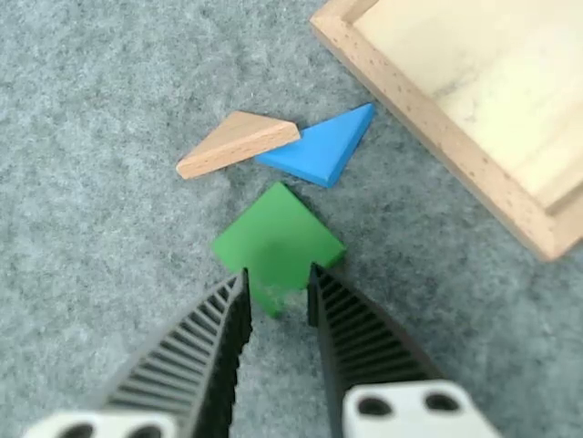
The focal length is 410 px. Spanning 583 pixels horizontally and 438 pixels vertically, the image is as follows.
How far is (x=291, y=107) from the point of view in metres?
0.150

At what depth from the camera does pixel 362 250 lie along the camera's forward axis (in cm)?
13.6

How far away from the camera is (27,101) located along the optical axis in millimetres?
177

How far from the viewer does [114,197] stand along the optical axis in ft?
0.523

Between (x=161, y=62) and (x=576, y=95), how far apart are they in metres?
0.145

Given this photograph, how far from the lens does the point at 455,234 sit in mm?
132

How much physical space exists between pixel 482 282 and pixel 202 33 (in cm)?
13.4

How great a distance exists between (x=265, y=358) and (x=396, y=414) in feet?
0.261

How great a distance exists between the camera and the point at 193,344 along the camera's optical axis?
0.317ft

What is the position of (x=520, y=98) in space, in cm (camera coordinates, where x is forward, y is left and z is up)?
(13.0, -7.5, 3.6)

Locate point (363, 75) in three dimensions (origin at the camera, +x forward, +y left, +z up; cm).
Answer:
(14.0, -2.8, 4.7)

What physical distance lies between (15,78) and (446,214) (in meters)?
0.183

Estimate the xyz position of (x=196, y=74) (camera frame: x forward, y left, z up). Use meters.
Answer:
(0.160, 0.033, 0.054)

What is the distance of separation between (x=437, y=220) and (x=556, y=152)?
4.0cm

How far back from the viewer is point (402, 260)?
0.439 ft

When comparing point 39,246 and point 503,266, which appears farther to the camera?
point 39,246

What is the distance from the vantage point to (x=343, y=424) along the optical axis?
7.2 centimetres

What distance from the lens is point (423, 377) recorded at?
0.266ft

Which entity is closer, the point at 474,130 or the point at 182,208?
the point at 474,130

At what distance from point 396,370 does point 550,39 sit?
0.116 m
